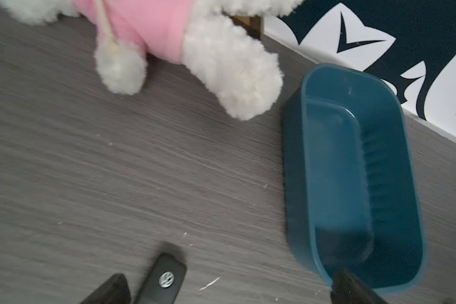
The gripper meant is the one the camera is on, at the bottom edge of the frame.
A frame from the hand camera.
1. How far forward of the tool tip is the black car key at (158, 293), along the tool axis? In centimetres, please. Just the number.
7.1
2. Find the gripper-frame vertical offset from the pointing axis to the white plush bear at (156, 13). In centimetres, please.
up 11.2
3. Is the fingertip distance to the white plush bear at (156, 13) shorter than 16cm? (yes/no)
no
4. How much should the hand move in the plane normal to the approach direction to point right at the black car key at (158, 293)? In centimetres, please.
left 6.5 and down 10.9
